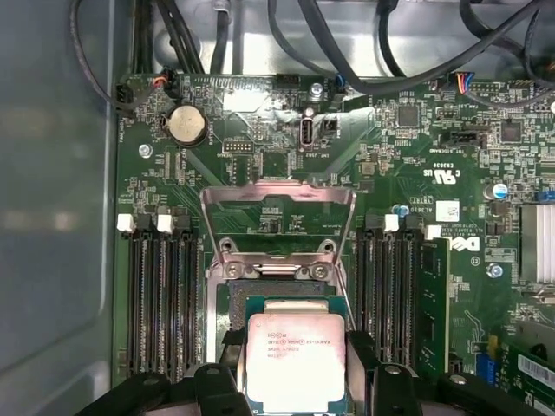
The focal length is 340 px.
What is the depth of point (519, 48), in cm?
18.8
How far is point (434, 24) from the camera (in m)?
0.207
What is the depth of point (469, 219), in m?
0.191
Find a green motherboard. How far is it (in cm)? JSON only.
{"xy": [425, 156], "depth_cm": 19.2}
